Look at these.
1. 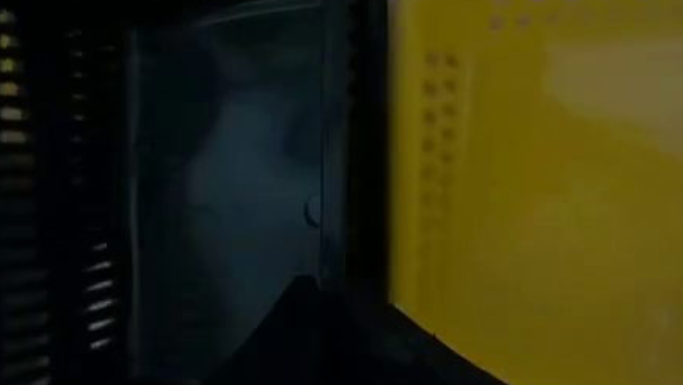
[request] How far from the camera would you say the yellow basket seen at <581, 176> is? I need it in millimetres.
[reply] 166
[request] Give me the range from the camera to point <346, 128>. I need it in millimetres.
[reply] 103
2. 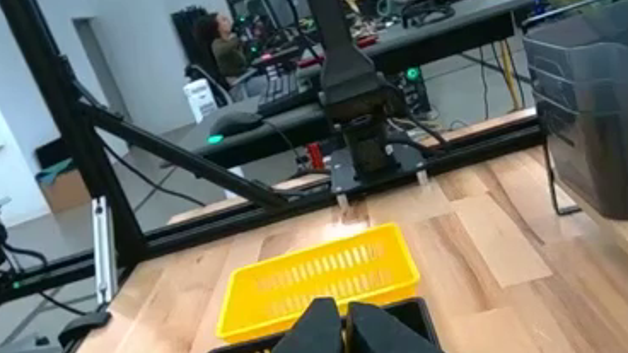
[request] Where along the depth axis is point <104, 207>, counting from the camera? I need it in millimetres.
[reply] 737
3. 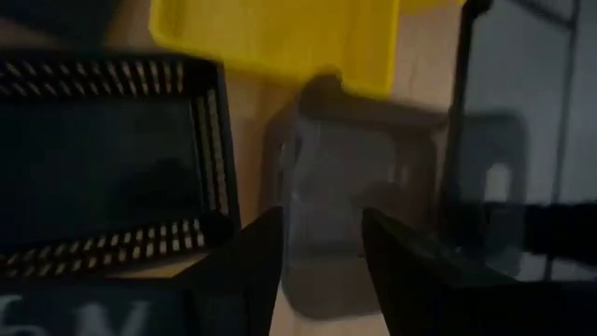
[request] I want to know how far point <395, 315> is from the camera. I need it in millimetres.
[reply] 80
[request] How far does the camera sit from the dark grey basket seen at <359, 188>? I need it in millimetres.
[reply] 265
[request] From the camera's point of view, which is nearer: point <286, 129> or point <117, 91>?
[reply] point <117, 91>
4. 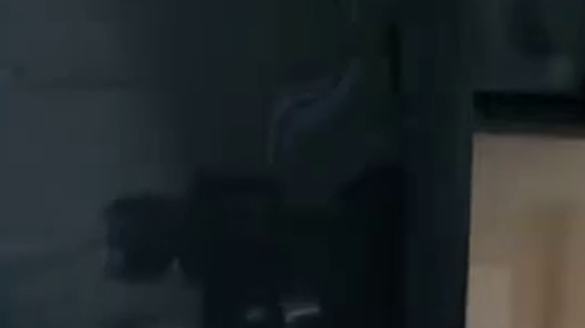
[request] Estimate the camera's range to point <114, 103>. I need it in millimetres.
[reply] 160
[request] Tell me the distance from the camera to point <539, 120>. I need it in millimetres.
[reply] 215
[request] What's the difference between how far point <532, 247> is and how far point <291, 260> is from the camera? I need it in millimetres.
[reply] 119
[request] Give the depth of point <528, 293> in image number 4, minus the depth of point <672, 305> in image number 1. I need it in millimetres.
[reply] 102
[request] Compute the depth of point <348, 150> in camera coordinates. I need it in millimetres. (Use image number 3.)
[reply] 258
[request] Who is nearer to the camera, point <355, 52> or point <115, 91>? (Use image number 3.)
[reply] point <115, 91>
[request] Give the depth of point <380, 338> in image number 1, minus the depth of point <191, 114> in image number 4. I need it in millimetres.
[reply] -81
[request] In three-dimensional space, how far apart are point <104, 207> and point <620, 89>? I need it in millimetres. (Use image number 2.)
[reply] 615
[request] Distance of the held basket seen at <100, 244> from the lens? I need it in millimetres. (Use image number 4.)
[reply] 159
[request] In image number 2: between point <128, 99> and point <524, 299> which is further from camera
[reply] point <128, 99>
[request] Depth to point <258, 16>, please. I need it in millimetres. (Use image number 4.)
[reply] 154
